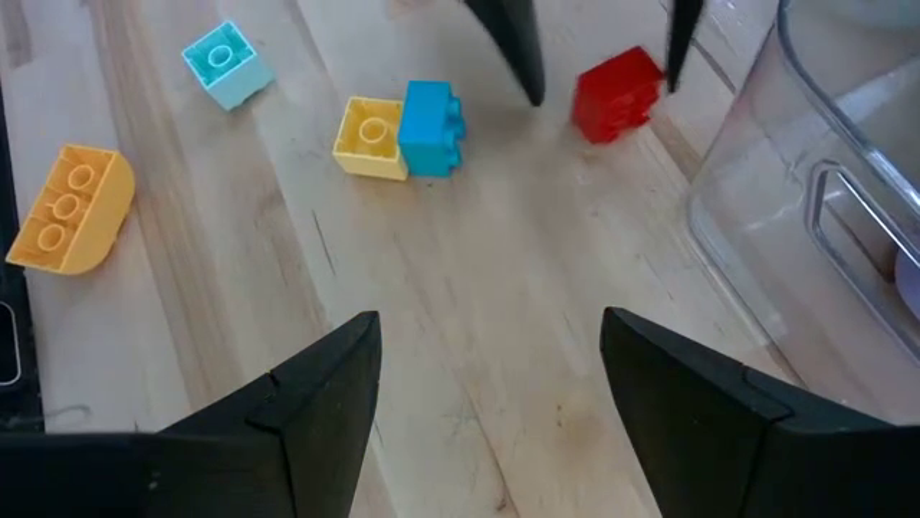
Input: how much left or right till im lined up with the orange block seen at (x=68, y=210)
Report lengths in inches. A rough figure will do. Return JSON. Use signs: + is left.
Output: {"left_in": 8}
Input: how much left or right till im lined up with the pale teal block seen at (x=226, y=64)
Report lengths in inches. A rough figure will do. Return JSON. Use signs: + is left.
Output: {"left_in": 5}
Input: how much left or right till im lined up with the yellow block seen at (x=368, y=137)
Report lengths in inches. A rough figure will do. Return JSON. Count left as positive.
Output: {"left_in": 2}
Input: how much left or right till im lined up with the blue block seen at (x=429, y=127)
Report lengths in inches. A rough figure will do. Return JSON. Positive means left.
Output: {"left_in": 1}
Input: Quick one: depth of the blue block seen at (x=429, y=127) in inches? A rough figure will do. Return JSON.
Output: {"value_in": 8}
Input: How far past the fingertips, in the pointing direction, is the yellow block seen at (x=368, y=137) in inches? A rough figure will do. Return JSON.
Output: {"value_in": 5}
